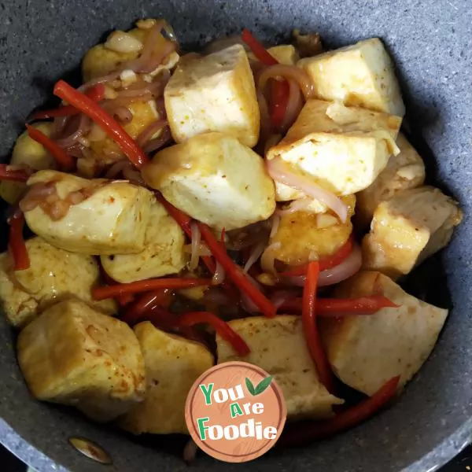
the sliced onion at (305, 186) range from camera (inches) = 13.4
the browned tofu piece at (82, 361) distance to camera (inches) = 11.9
the surface at (131, 15) observed depth (inches) = 14.5
the fried tofu cube at (213, 181) range from camera (inches) = 12.8
the red chili pepper strip at (314, 326) camera range (inches) = 13.1
the surface at (270, 164) depth (from camera) (inches) = 13.4
